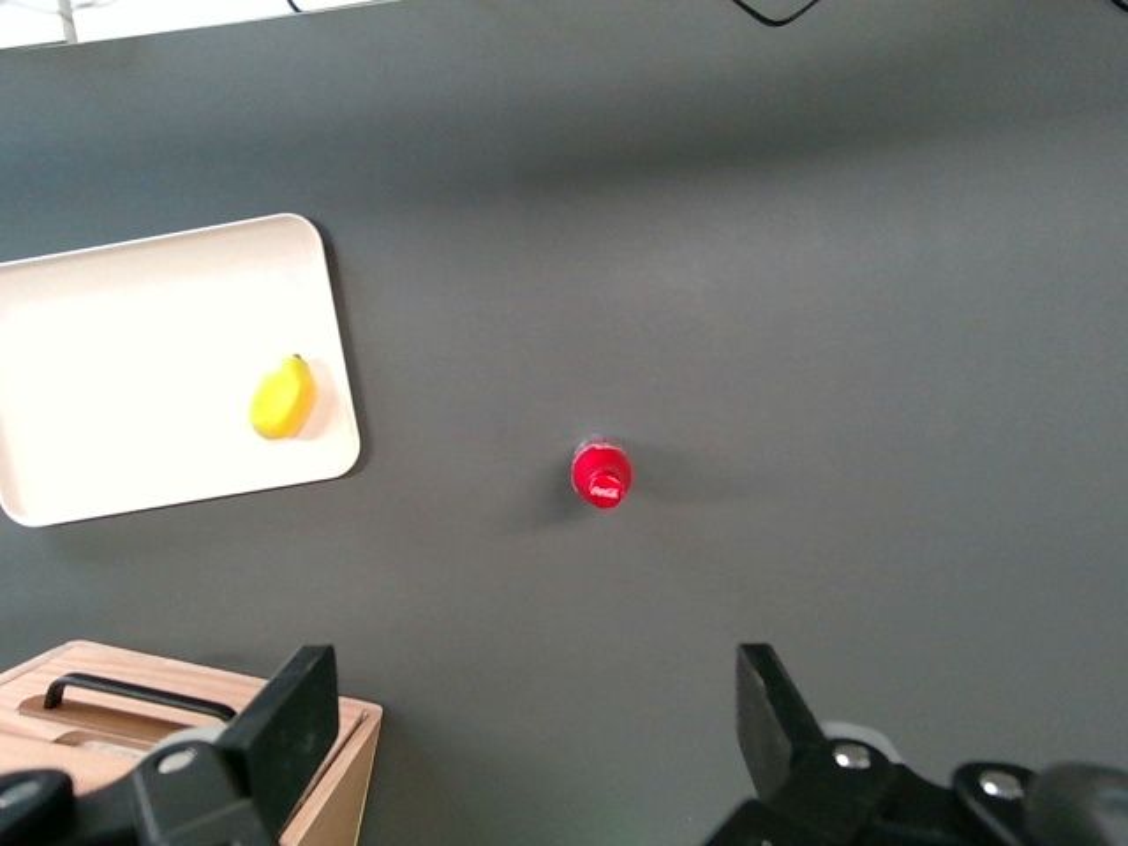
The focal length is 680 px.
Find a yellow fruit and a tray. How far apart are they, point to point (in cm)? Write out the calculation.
Yellow fruit: pixel (288, 392), depth ≈ 65.6 cm
Tray: pixel (138, 344), depth ≈ 68.3 cm
Difference in the image plane ≈ 17.2 cm
Depth difference = 68.3 − 65.6 = 2.7 cm
Distance = √(difference in the image plane² + depth difference²) = √(17.2² + 2.7²) = 17.4 cm
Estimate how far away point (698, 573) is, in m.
0.700
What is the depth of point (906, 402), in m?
0.689
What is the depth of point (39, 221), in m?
0.675
